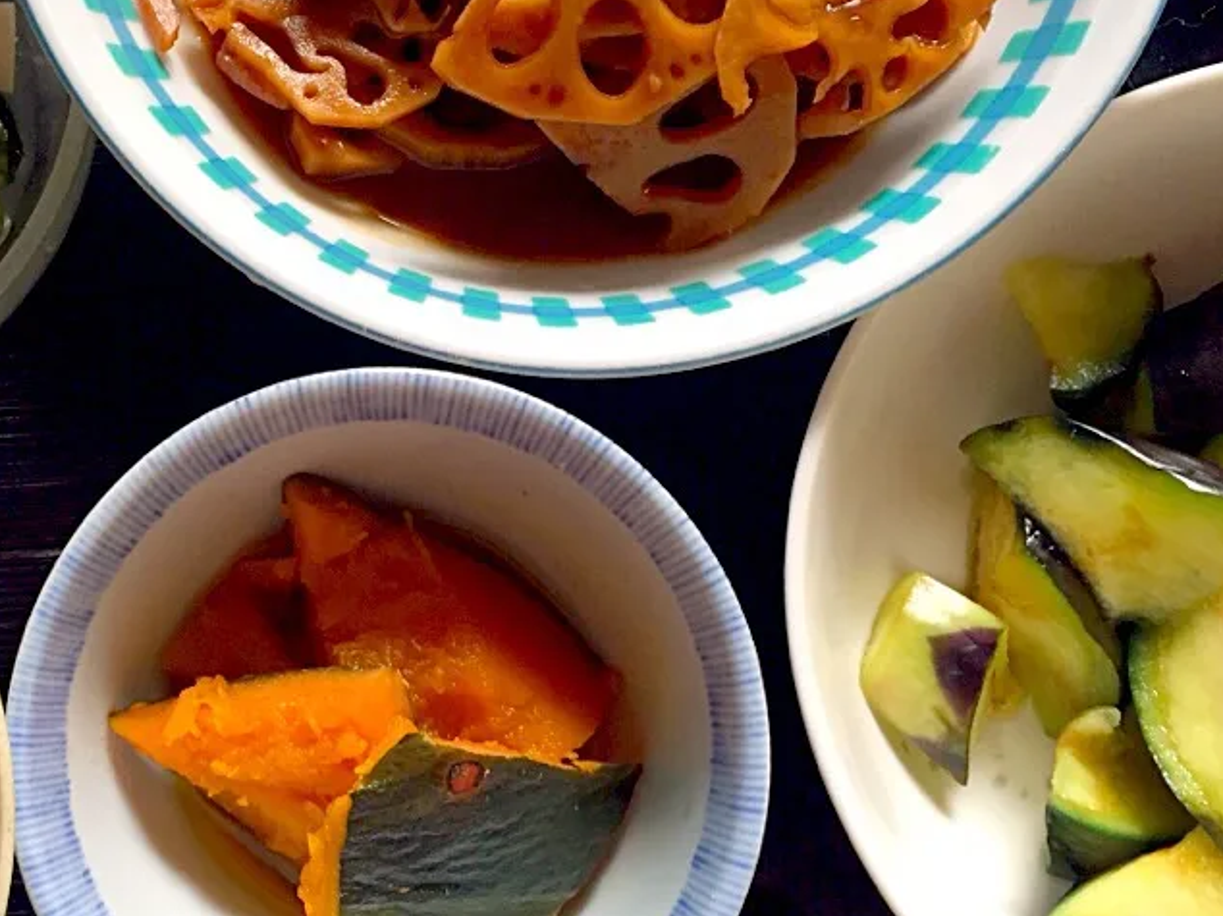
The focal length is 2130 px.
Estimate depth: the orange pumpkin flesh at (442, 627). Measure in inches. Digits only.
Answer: 12.3
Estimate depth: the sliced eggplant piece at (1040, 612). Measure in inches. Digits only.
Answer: 13.1
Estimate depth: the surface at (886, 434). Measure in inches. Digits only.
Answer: 13.3
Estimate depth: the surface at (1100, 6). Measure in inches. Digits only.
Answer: 11.7
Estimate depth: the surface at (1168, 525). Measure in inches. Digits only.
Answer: 12.5
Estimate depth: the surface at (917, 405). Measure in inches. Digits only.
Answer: 13.5
